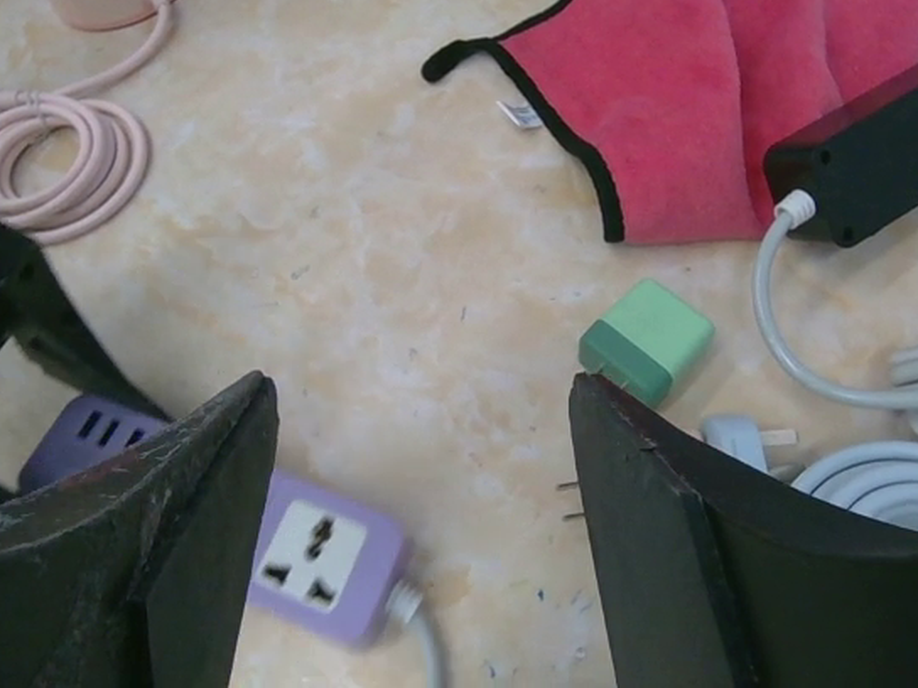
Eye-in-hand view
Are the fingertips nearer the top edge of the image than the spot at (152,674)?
Yes
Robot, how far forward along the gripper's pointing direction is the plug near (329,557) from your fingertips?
2.0cm
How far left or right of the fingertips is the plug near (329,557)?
Left by 4.1cm
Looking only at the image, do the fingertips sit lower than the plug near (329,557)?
No
